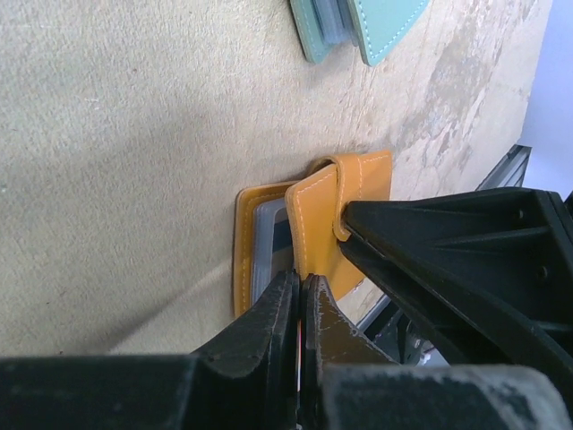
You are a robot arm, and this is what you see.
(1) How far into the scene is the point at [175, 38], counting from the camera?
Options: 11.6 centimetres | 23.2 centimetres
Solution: 11.6 centimetres
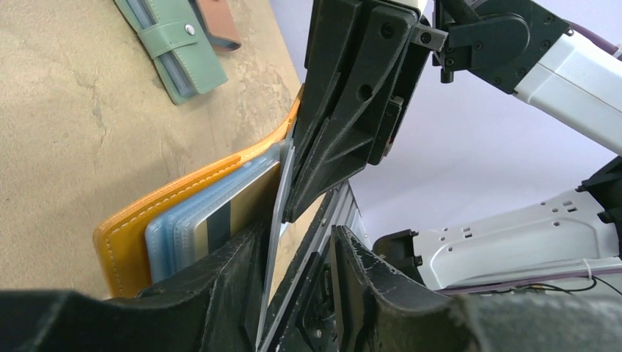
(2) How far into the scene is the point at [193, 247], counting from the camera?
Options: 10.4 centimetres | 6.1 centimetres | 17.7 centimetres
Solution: 10.4 centimetres
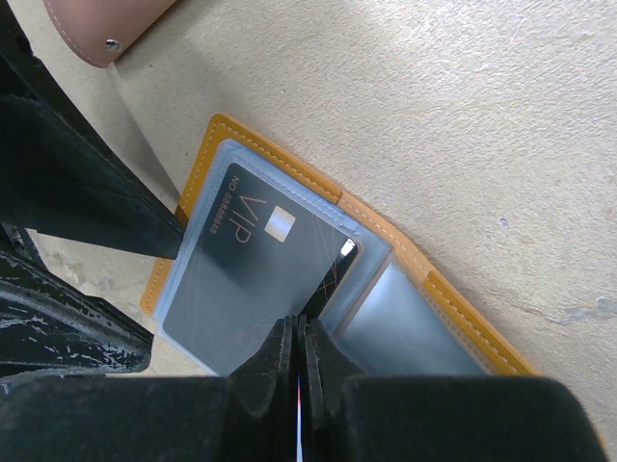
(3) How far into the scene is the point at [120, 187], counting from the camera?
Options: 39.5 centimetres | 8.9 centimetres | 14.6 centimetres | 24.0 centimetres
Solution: 14.6 centimetres
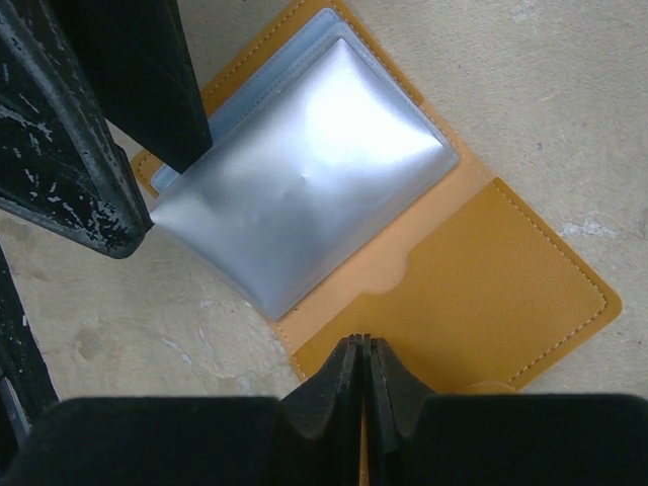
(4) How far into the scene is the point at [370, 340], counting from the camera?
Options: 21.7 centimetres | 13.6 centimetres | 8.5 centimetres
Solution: 13.6 centimetres
